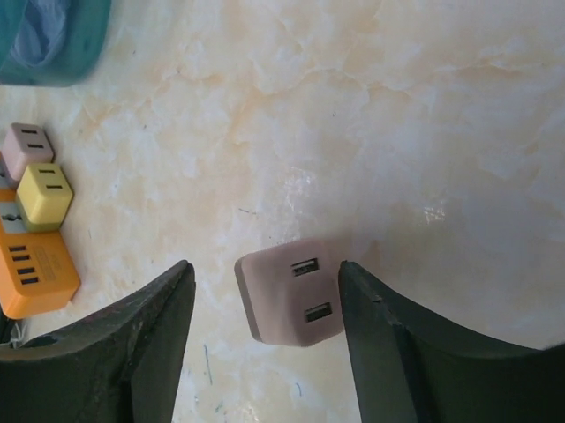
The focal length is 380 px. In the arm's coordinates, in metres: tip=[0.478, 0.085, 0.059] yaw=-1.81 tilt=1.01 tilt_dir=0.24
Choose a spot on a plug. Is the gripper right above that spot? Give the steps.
Plug: at (286, 275)
Spot straight below the gripper: (269, 266)
Gap right in the picture ~ 0.008 m
Gap up in the picture ~ -0.003 m
Picture right, in the arm's axes = (cos(yaw), sin(yaw)) = (cos(-1.81), sin(-1.81)) = (-0.237, -0.972)
Picture up, in the arm's axes = (-sin(yaw), cos(yaw)) = (0.972, -0.237)
Move = gap right * picture right + gap up * picture up = 0.008 * (-0.237, -0.972) + (-0.003) * (0.972, -0.237) = (-0.005, -0.007) m
New position = tip + move = (0.478, 0.085) + (-0.005, -0.007) = (0.473, 0.078) m
Length of the move = sqrt((-0.005)**2 + (-0.007)**2) = 0.009 m
Lined up (within 0.02 m)? 0.009 < 0.02, so yes
